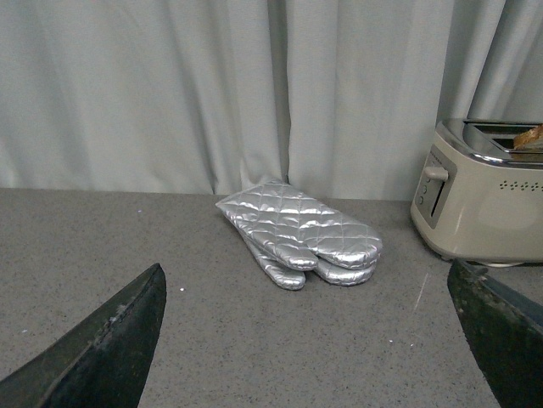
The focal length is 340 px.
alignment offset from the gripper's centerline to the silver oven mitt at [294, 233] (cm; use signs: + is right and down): [3, 23]
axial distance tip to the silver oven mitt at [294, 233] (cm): 37
